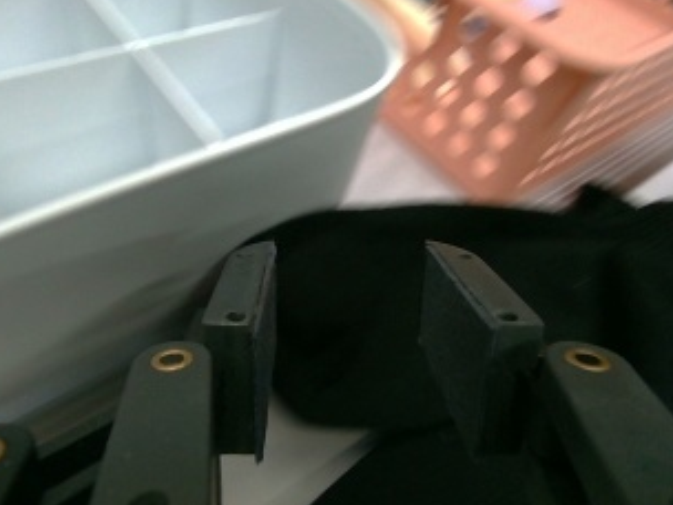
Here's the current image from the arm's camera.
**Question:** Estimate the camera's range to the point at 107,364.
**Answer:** 14.7 cm

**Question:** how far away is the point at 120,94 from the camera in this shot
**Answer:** 16.4 cm

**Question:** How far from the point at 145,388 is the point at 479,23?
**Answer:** 17.3 cm

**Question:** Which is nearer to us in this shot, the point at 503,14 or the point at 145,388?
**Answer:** The point at 145,388

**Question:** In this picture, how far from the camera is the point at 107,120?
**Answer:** 16.8 cm

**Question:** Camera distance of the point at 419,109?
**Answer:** 22.3 cm

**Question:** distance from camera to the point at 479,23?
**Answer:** 17.8 cm

